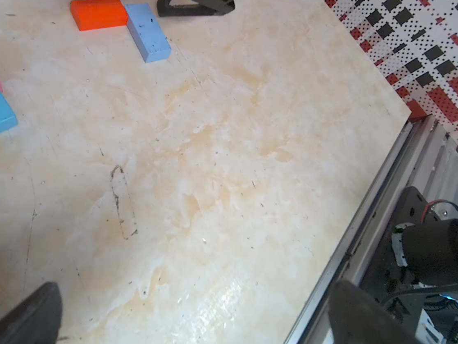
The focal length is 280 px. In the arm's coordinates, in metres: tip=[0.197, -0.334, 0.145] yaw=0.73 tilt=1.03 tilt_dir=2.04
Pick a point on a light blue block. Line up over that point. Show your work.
Light blue block: at (153, 46)
Spot straight below the gripper: (124, 300)
Gap right in the image ≈ -0.001 m
Gap up in the image ≈ 0.215 m
Image right, in the arm's axes = (cos(yaw), sin(yaw)) = (cos(0.73), sin(0.73)) = (0.745, 0.667)
Image up, in the arm's axes = (-sin(yaw), cos(yaw)) = (-0.667, 0.745)
Move = gap right × image right + gap up × image up = -0.001 × (0.745, 0.667) + 0.215 × (-0.667, 0.745) = (-0.144, 0.160) m
Goal = tip + move = (0.197, -0.334) + (-0.144, 0.160) = (0.053, -0.174) m
Distance to move = √((-0.144)² + 0.160²) = 0.215 m
Lined up to begin with (within 0.02 m)? 0.215 ≥ 0.02, so no
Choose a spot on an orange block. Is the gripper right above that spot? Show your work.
Orange block: at (99, 12)
Spot straight below the gripper: (124, 300)
Gap right in the image ≈ -0.058 m
Gap up in the image ≈ 0.235 m
Image right, in the arm's axes = (cos(yaw), sin(yaw)) = (cos(0.73), sin(0.73)) = (0.745, 0.667)
Image up, in the arm's axes = (-sin(yaw), cos(yaw)) = (-0.667, 0.745)
Move = gap right × image right + gap up × image up = -0.058 × (0.745, 0.667) + 0.235 × (-0.667, 0.745) = (-0.200, 0.136) m
Goal = tip + move = (0.197, -0.334) + (-0.200, 0.136) = (-0.003, -0.198) m
Distance to move = √((-0.200)² + 0.136²) = 0.242 m
Lined up (within 0.02 m)? 0.242 ≥ 0.02, so no
